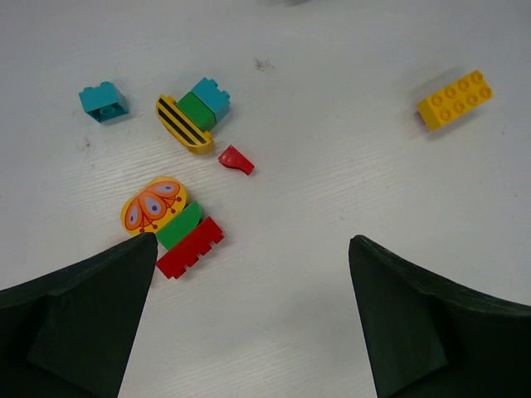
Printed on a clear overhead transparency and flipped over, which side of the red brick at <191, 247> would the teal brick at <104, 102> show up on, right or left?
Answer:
right
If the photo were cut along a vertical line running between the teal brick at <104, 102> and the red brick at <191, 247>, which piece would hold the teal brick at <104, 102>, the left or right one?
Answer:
left
